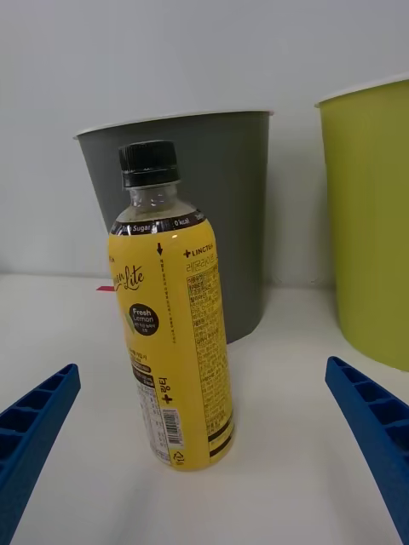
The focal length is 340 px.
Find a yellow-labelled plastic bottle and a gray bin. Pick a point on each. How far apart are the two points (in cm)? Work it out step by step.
Yellow-labelled plastic bottle: at (170, 324), depth ≈ 18.0 cm
Gray bin: at (231, 214), depth ≈ 31.1 cm
Gap in the image plane ≈ 9.3 cm
Depth gap = 31.1 - 18.0 = 13.1 cm
Straight-line distance = √(gap in the image plane² + depth gap²) = √(9.3² + 13.1²) = 16.1 cm
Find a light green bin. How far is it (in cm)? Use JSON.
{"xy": [371, 222], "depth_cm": 26.1}
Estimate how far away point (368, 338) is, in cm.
30.6
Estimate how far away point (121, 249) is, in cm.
17.2
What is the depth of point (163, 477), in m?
0.220
